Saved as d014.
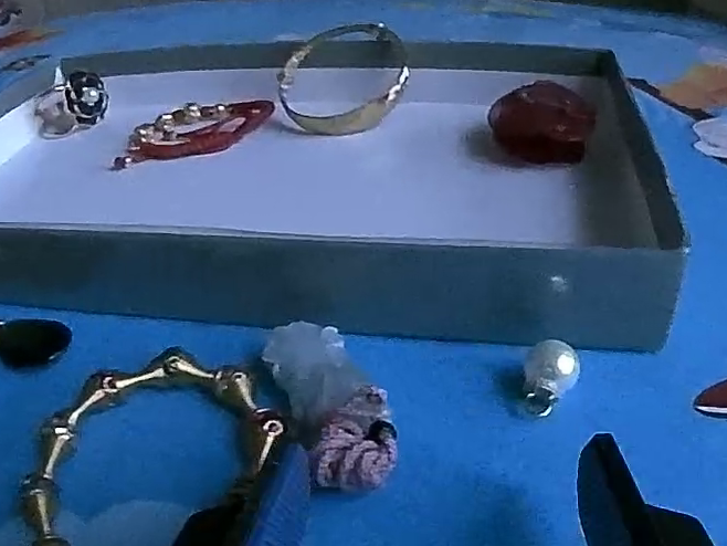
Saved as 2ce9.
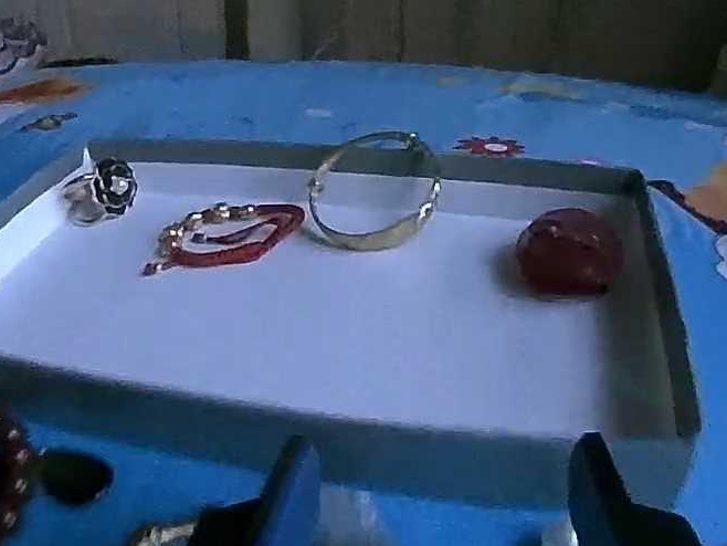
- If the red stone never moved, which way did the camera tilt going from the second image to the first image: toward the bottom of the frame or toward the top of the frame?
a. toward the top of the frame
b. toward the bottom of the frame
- b
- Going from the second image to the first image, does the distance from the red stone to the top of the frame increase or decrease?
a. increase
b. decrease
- b
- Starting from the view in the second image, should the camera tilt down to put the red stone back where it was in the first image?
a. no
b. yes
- b
